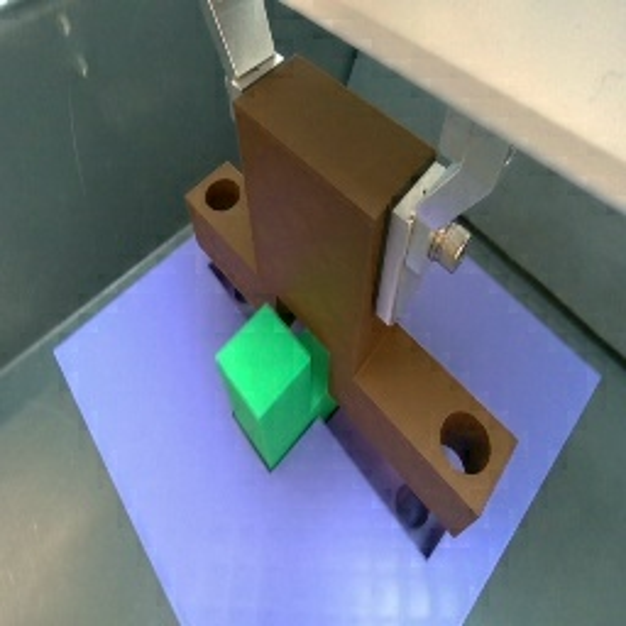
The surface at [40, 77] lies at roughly 23.6 centimetres from the camera.
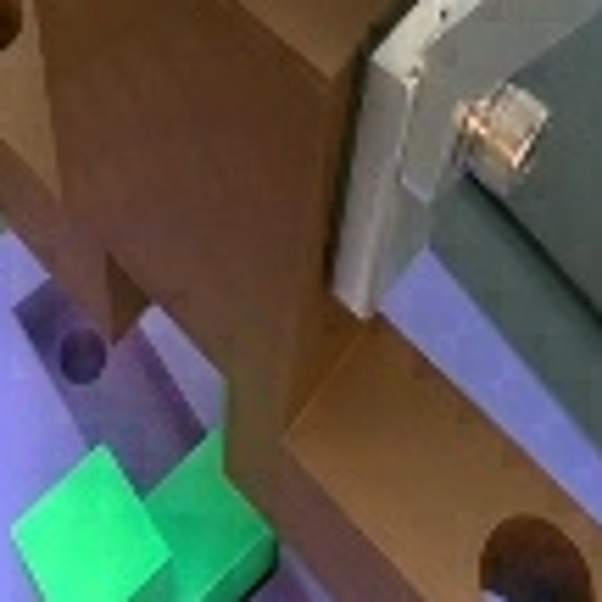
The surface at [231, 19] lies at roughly 10.9 centimetres from the camera.
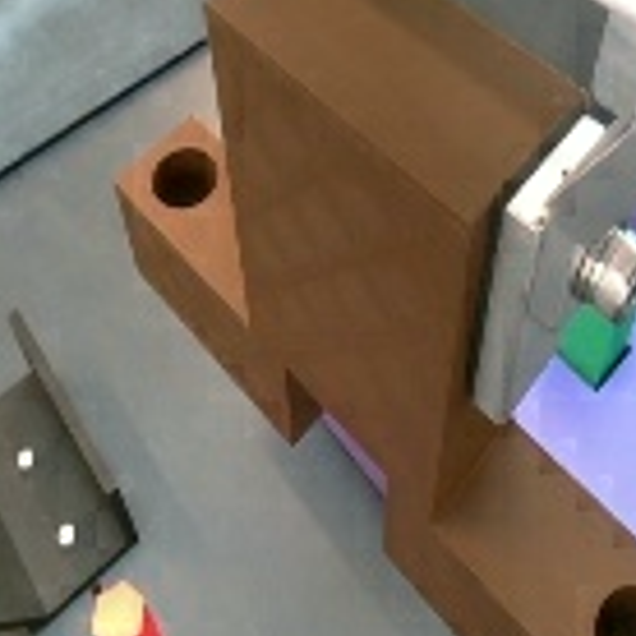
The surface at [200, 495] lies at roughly 42.2 centimetres from the camera.
